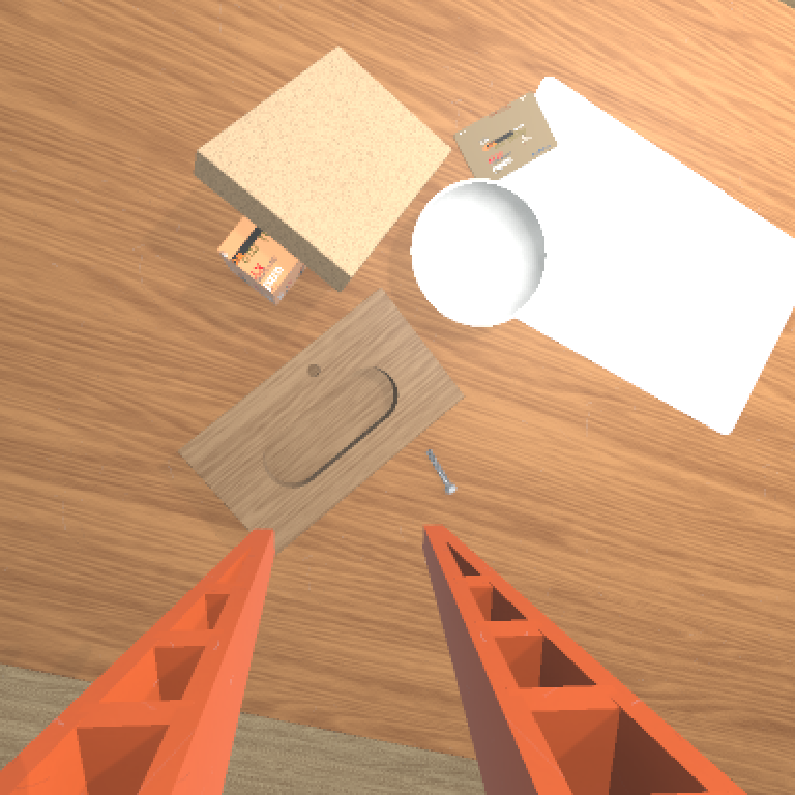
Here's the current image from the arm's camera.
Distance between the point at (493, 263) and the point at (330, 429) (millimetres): 212 mm
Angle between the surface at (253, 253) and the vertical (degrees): 90°
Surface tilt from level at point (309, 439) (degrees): 0°
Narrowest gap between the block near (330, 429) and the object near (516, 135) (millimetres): 139 mm
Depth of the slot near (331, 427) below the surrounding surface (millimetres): 17 mm
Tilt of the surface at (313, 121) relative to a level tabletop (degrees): 27°
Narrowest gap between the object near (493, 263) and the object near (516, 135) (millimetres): 20 mm
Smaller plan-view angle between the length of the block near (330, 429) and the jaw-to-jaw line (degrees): 38°
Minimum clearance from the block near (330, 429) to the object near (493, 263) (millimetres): 28 mm
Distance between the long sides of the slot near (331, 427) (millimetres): 46 mm
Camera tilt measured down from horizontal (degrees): 76°
